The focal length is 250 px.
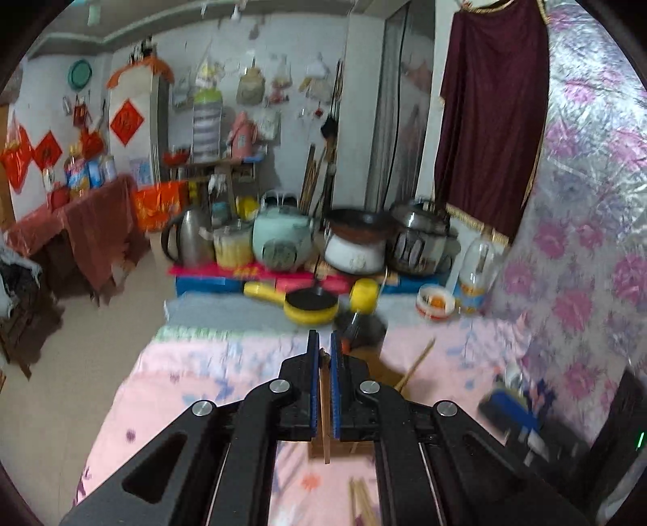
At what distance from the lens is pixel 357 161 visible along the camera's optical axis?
1976 millimetres

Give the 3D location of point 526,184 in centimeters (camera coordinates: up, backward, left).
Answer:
(24.4, -47.0, -54.3)

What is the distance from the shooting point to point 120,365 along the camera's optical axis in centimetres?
88.4

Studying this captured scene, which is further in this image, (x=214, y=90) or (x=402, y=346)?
(x=214, y=90)

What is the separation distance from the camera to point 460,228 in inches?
34.60

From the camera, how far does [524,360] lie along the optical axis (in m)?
0.51

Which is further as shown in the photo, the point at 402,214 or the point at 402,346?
the point at 402,214

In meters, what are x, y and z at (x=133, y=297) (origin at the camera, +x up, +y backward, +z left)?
(-0.154, -1.333, 1.315)

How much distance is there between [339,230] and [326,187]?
4.833ft

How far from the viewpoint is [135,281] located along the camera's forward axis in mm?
1490

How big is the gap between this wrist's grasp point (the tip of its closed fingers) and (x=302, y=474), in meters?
0.32

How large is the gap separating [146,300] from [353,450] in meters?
1.61

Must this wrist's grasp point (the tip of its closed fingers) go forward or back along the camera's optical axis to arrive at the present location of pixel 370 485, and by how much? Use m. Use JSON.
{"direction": "forward", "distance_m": 0.148}

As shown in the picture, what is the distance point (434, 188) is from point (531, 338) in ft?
2.33

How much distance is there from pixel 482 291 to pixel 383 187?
163.9cm

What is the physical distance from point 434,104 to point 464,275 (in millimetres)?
855

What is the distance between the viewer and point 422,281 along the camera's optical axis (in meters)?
0.90

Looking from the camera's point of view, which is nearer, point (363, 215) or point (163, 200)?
point (363, 215)

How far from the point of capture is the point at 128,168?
5.048 feet

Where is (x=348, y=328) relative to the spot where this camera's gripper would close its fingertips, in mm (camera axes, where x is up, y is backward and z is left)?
(-33, -182, -30)

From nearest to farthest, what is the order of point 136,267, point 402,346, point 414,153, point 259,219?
point 402,346, point 259,219, point 136,267, point 414,153

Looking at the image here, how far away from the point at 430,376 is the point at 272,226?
647 mm

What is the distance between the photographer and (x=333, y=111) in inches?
71.22

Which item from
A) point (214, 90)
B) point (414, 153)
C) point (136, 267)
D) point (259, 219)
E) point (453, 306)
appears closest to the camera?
point (453, 306)

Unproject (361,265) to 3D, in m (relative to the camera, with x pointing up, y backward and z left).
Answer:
(0.035, -0.836, -0.124)

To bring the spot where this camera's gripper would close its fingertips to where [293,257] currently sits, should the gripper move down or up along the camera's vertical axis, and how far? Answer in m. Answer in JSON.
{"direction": "up", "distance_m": 0.097}

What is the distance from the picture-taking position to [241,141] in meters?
1.61
